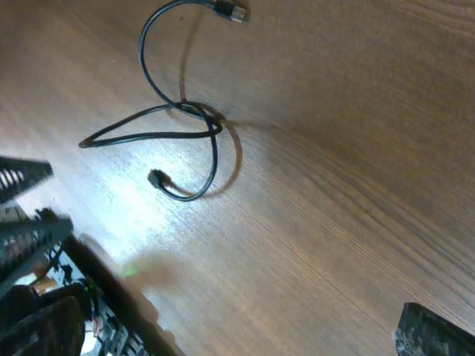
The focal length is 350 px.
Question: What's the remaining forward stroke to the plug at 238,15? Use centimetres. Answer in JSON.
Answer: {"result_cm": 33.1}

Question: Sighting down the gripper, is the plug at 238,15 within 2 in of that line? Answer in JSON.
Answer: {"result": false}

